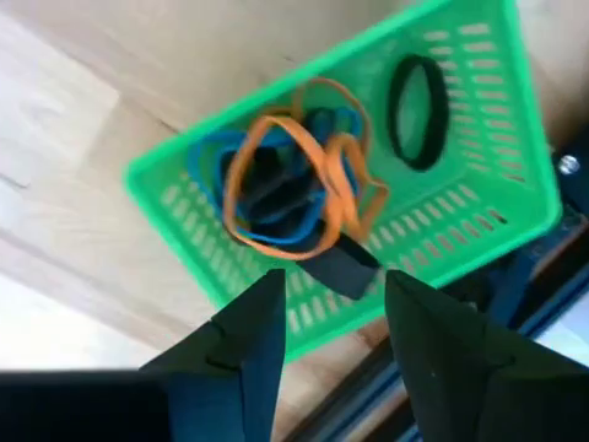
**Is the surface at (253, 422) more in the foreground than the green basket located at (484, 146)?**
yes

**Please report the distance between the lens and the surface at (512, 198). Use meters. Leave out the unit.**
0.188

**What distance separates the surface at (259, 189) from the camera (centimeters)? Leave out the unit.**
17.2

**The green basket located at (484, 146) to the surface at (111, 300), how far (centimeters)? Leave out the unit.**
21.6

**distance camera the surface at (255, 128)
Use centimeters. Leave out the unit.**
16.0

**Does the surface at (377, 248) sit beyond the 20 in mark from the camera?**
no

